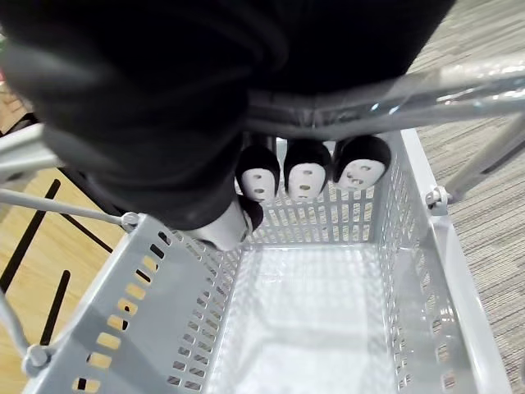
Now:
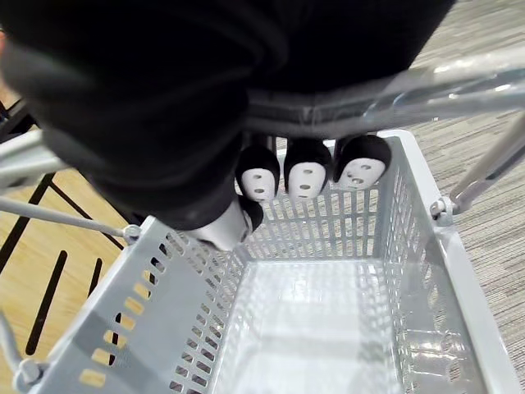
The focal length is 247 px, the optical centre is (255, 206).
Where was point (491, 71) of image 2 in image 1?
on the gripper
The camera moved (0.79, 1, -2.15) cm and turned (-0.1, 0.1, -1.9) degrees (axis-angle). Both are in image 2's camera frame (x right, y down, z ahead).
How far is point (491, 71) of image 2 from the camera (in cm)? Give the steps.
Match in image 1: it moves with the camera, so can't triangulate
Depth ≈ 5.4 cm
